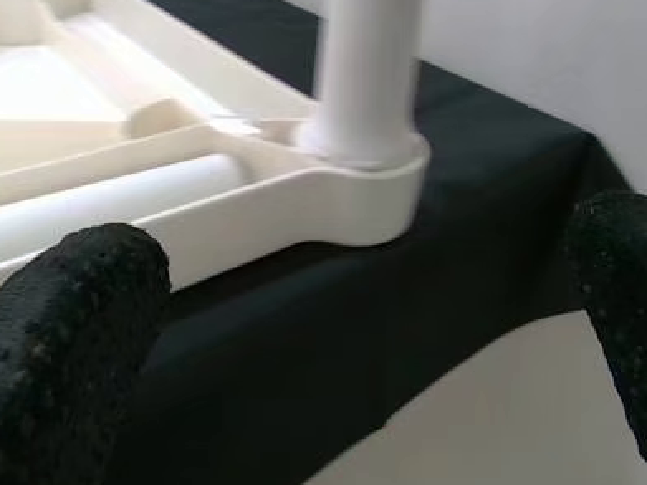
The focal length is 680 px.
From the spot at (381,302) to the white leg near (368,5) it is 12.1 centimetres.
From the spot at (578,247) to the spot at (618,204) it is 0.9 centimetres.
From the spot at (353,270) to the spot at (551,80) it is 23.3 centimetres.
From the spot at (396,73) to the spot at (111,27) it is 28.2 centimetres.
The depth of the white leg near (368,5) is 23.7 centimetres.
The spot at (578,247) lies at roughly 9.9 centimetres from the camera.
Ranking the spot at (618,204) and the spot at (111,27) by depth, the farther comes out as the spot at (111,27).
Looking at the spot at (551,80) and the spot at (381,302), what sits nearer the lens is the spot at (381,302).
